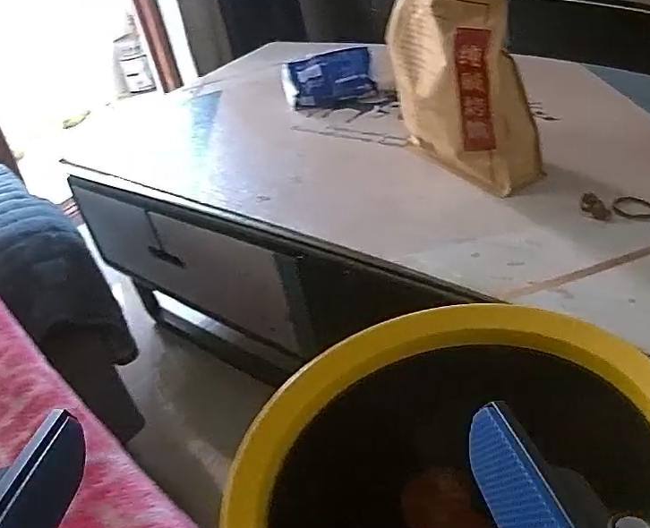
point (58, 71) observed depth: 96 in
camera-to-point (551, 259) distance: 20 in
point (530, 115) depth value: 24 in
